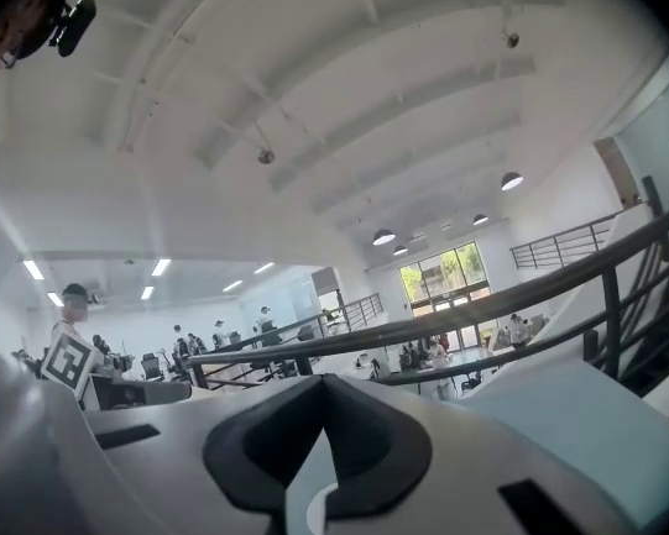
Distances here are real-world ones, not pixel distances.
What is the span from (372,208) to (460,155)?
2802 millimetres

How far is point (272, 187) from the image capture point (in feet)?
12.143

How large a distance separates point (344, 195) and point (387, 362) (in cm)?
718.7

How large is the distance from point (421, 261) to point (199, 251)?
6871 mm

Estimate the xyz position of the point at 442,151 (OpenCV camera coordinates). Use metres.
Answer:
(2.396, -2.617, 3.591)

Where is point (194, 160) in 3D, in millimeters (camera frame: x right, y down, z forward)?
(-2035, -1658, 2199)

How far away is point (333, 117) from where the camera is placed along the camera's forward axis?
2565 millimetres

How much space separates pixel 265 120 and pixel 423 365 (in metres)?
9.184

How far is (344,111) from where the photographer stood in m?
2.501

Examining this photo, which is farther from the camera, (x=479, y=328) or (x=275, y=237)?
(x=479, y=328)

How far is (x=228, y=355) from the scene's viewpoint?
117.0cm

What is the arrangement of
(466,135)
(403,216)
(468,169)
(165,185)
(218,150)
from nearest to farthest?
(165,185) < (218,150) < (466,135) < (468,169) < (403,216)

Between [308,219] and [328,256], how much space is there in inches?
45.67

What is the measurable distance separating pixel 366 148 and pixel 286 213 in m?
2.147

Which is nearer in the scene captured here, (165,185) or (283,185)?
(165,185)

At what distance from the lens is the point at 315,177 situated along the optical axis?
385.9 cm

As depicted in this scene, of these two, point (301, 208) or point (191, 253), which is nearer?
point (191, 253)

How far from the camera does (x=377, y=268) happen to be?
704.4 cm

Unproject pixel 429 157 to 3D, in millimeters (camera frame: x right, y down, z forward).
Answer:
(2134, -2488, 3722)

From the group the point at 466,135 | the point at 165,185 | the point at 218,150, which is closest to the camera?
the point at 165,185

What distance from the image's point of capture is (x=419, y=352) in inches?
286.20

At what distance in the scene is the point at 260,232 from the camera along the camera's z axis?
3175 millimetres

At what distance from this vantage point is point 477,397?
0.417m
